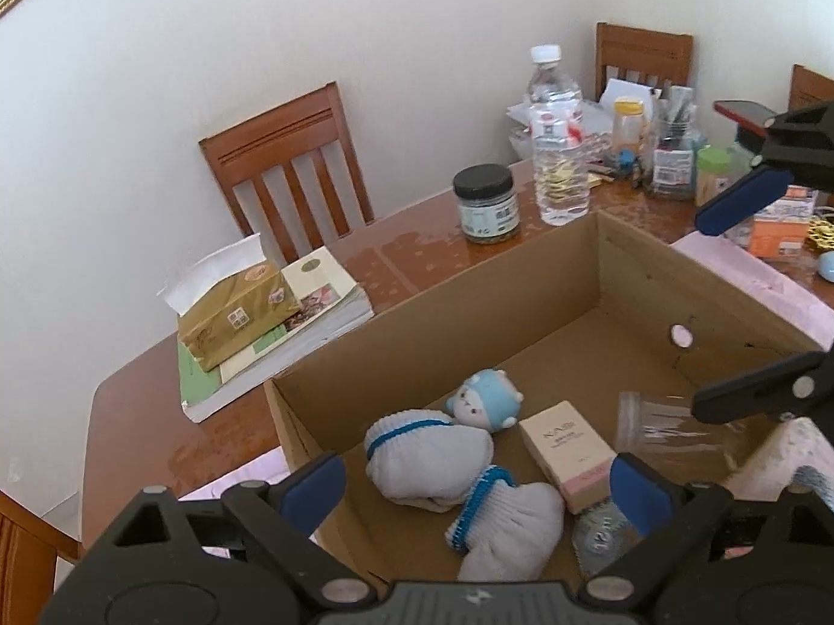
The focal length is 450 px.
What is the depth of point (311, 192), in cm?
110.9
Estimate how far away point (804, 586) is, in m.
0.048
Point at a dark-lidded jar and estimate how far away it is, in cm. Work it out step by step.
Pixel: (488, 208)
Edges: (457, 209), (515, 198)
Apparent size = √((515 - 457)² + (209 - 198)²) = 59 px
Real size ≈ 6.8 cm
Depth = focal length × real size / apparent size = 450 × 6.8 / 59 = 51.9 cm
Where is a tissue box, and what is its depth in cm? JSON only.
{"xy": [252, 301], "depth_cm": 41.8}
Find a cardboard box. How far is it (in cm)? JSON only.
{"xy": [575, 311], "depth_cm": 40.4}
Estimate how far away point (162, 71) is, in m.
0.731
